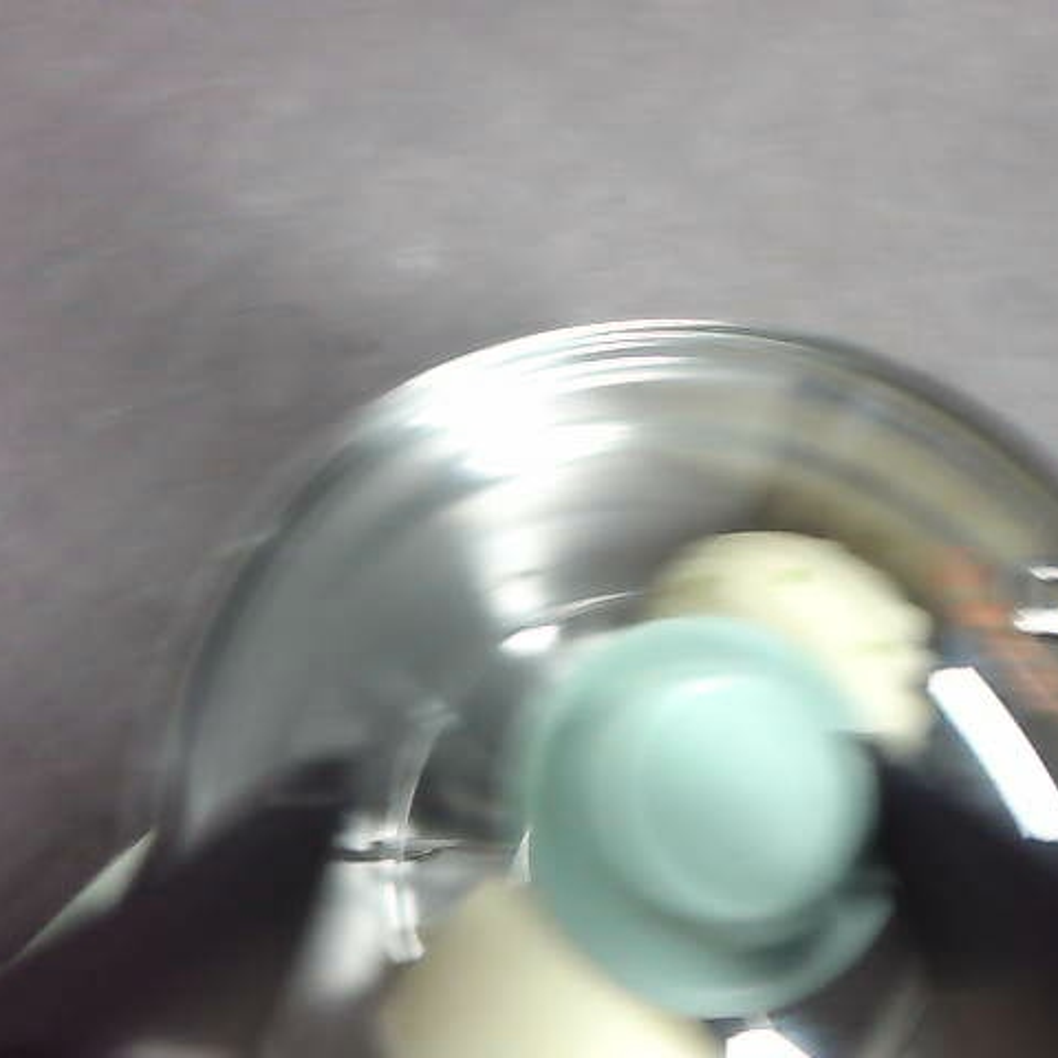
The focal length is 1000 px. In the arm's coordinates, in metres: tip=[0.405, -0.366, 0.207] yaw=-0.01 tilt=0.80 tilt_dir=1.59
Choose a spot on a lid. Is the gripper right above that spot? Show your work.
Lid: at (494, 516)
Going straight down, the gripper lands at: (615, 770)
Gap right in the image ~ -0.019 m
Gap up in the image ~ 0.046 m
Image right, in the arm's axes = (cos(yaw), sin(yaw)) = (cos(-0.01), sin(-0.01)) = (1.000, -0.010)
Image up, in the arm's axes = (-sin(yaw), cos(yaw)) = (0.010, 1.000)
Move = gap right * image right + gap up * image up = -0.019 * (1.000, -0.010) + 0.046 * (0.010, 1.000) = (-0.019, 0.046) m
Target = tip + move = (0.405, -0.366) + (-0.019, 0.046) = (0.386, -0.320) m
Length of the move = sqrt((-0.019)**2 + 0.046**2) = 0.050 m
Lined up (within 0.02 m)? 0.050 >= 0.02, so no
